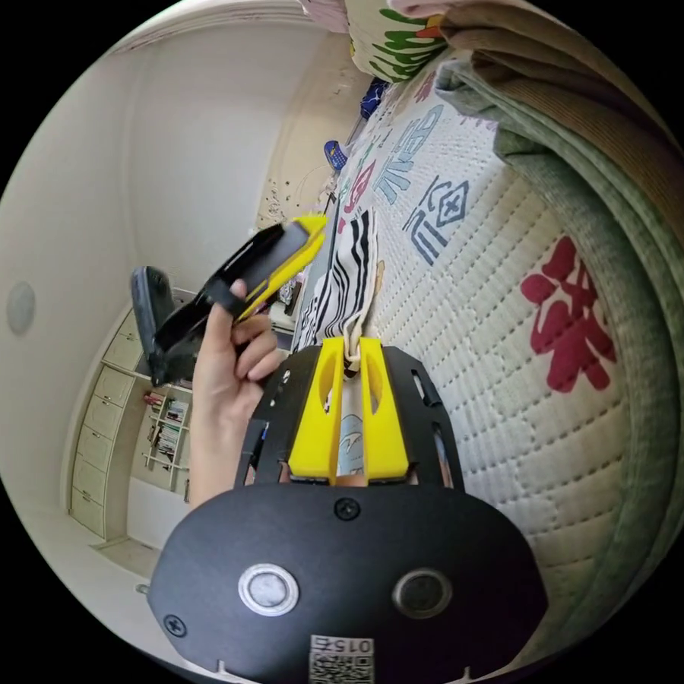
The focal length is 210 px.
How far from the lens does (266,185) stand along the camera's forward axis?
303.5 cm

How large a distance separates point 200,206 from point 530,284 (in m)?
4.905

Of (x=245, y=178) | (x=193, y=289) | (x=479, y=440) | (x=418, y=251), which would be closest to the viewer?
(x=479, y=440)

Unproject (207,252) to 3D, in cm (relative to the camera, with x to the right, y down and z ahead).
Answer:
(-291.1, -193.2, 384.9)

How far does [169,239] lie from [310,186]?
3.265m

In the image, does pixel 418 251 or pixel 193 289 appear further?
pixel 193 289

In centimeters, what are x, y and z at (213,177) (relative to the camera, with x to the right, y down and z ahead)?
(-233.9, -298.5, 276.6)

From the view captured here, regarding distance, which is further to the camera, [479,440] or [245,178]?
[245,178]

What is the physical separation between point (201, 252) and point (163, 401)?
344.4 centimetres

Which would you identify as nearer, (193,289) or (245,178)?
(245,178)

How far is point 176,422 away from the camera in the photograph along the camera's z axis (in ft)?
12.239

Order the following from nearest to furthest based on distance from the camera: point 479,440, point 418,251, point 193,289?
point 479,440 < point 418,251 < point 193,289

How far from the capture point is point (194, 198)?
2.965m

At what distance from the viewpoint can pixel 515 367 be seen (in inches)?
5.72

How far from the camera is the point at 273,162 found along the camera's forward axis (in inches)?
107.64

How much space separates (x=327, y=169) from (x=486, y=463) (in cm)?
394.1

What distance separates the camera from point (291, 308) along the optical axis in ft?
12.541

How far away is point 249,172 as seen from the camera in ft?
9.333

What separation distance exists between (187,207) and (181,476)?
5.587 metres

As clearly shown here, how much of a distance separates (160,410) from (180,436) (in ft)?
2.605

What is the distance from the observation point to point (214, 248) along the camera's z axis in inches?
149.91

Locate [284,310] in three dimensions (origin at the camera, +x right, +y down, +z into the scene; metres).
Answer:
(-1.107, -0.611, 4.019)

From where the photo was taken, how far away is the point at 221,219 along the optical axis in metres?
3.398
